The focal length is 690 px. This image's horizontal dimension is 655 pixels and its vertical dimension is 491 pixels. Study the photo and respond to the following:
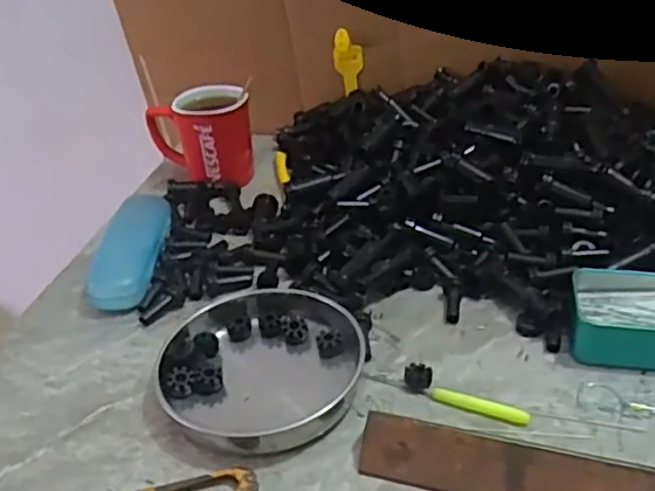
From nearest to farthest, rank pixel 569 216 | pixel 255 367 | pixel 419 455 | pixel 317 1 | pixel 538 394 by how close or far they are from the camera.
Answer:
pixel 419 455
pixel 538 394
pixel 255 367
pixel 569 216
pixel 317 1

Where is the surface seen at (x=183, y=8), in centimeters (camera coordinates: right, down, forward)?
(-17.2, -28.2, 81.8)

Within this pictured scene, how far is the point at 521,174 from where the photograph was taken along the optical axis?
618mm

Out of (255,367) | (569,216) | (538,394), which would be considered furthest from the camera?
(569,216)

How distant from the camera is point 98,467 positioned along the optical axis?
434mm

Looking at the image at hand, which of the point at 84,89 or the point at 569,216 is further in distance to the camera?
the point at 84,89

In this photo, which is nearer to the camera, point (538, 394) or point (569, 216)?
point (538, 394)

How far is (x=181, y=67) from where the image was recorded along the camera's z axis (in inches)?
33.84

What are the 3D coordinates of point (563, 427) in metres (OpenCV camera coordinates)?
(0.151, 0.116, 0.439)

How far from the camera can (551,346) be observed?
49.8cm

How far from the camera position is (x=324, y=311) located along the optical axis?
54.0 centimetres

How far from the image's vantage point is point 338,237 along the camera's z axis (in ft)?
2.002

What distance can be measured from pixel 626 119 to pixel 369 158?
0.849 ft

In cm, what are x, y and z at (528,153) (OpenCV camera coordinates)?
(18.0, -8.2, 61.7)

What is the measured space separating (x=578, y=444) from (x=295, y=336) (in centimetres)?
20.8

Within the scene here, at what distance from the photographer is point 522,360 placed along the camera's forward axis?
49.1 cm

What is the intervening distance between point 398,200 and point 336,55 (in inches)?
9.57

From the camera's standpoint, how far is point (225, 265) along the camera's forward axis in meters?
0.593

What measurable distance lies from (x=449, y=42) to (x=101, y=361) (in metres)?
0.490

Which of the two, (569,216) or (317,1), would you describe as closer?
(569,216)

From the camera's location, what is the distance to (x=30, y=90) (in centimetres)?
186.5

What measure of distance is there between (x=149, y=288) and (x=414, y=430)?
0.884ft

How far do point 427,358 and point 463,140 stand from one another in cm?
26.4
